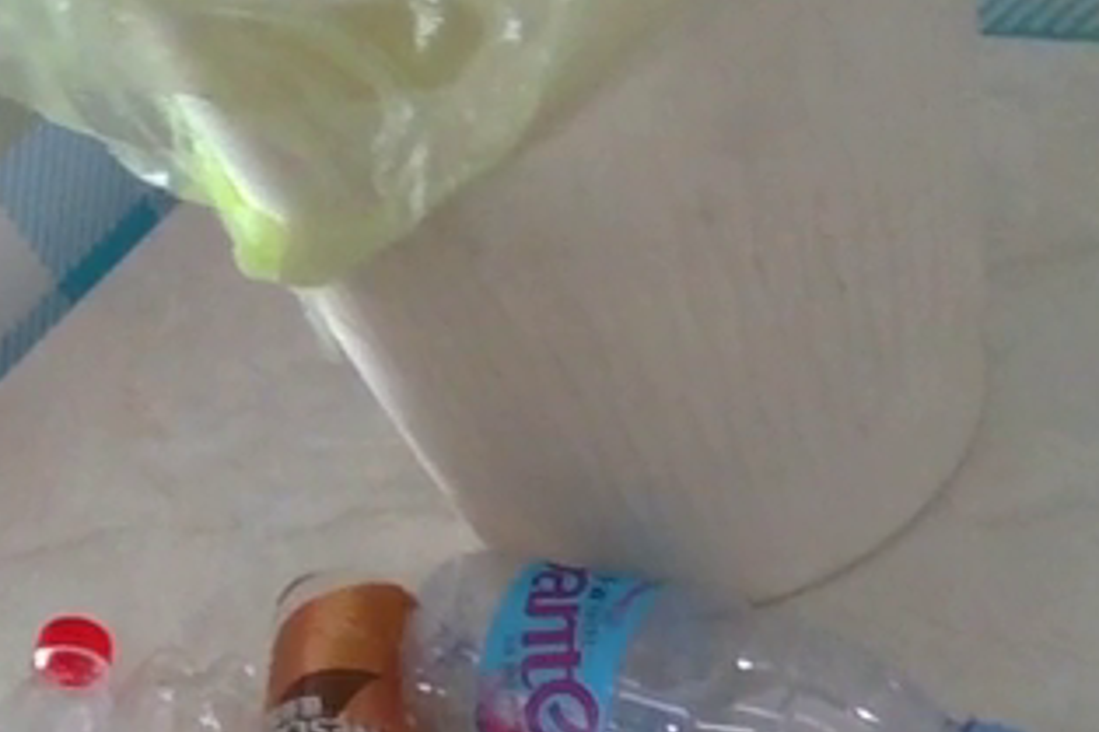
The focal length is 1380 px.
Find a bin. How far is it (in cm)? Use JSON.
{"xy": [537, 12], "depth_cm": 29.5}
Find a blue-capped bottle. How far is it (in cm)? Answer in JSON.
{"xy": [656, 695], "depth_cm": 41.9}
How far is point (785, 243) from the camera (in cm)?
37.5
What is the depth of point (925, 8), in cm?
35.9
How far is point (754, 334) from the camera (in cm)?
39.6
